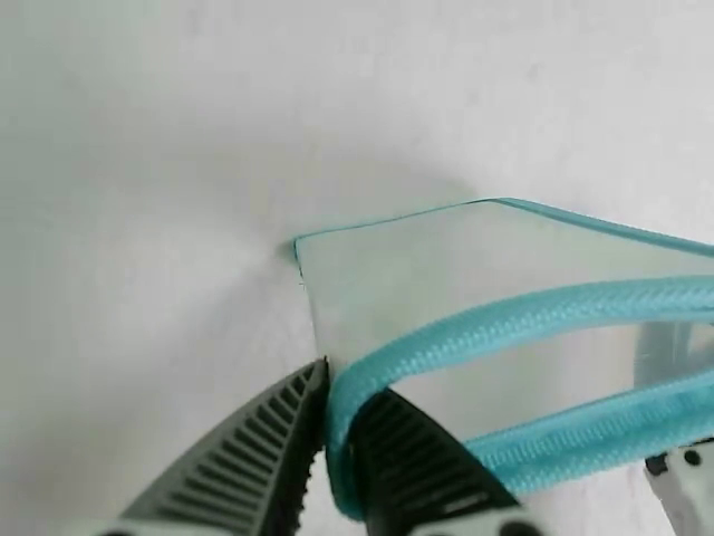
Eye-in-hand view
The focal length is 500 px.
true distance the spot at pixel [652, 114] to the spot at pixel [78, 191]: 34.4 centimeters
camera depth of the spot at pixel [78, 191]: 29.0 centimeters
depth to the spot at pixel [652, 114]: 30.9 centimeters
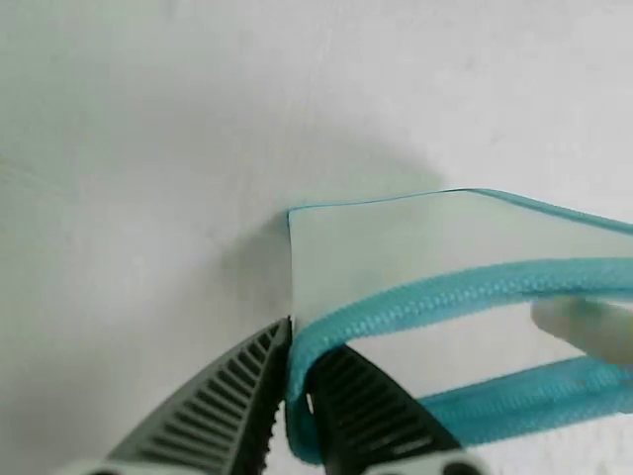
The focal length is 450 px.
true distance the spot at pixel [606, 29] to the spot at pixel [235, 284]: 31.5 centimeters
camera depth of the spot at pixel [373, 104]: 30.1 centimeters
depth to the spot at pixel [235, 284]: 28.7 centimeters
